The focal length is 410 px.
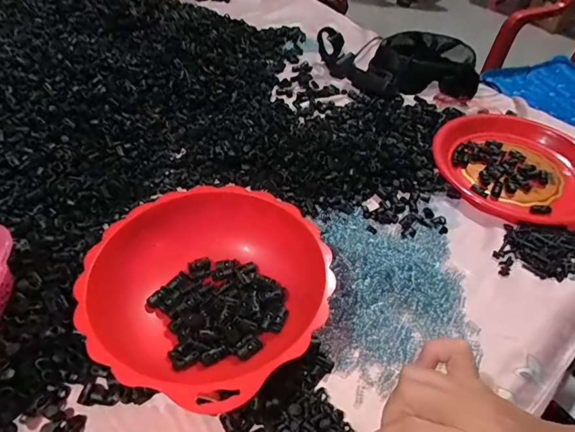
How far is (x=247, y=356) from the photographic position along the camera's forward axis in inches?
16.39

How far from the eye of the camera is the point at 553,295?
1.618 ft

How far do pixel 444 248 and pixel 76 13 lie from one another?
0.813 meters

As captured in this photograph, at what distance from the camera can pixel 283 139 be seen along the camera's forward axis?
628mm

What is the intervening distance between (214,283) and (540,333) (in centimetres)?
37.0

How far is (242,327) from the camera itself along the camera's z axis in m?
0.432

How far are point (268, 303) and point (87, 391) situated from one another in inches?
7.59

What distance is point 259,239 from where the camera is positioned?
499mm

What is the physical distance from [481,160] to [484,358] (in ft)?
1.183

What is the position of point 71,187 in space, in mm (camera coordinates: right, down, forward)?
(-282, -37, 537)

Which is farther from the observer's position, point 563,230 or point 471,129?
point 471,129

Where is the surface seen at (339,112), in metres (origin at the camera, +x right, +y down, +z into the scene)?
(0.097, -0.192, 0.766)

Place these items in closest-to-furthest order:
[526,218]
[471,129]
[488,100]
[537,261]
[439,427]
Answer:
[439,427], [537,261], [526,218], [471,129], [488,100]

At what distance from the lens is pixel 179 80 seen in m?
0.736

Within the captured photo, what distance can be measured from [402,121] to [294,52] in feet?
1.128

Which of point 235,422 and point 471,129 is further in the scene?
point 471,129

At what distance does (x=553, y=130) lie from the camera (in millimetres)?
735

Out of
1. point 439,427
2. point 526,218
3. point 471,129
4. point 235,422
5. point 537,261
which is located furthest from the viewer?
point 471,129

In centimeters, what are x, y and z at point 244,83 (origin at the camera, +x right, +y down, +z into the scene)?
(-8.2, -25.2, 78.3)

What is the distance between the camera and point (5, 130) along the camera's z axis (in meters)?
0.542

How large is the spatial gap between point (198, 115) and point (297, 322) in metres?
0.426

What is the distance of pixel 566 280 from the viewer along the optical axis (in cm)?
52.0

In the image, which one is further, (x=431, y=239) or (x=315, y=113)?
(x=315, y=113)
